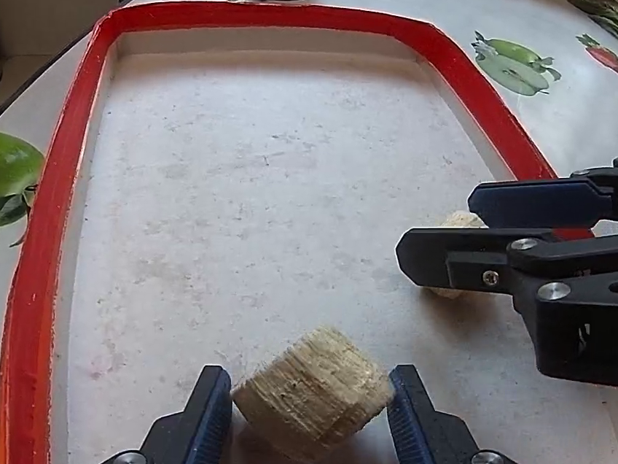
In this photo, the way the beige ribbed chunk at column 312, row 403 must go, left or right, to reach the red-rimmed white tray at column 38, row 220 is left.
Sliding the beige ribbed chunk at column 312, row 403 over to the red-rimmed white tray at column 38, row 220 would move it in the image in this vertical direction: up.
